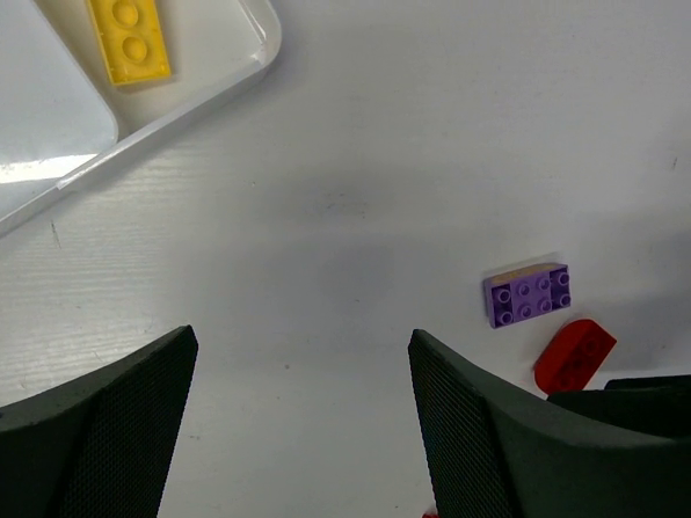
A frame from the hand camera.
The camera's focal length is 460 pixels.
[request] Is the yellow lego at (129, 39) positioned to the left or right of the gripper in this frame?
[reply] left
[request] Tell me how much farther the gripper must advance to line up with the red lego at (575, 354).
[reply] 89 millimeters
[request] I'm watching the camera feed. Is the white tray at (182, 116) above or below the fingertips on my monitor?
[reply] above
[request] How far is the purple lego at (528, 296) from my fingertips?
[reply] 222 millimeters
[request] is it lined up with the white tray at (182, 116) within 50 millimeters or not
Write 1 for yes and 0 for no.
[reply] 0
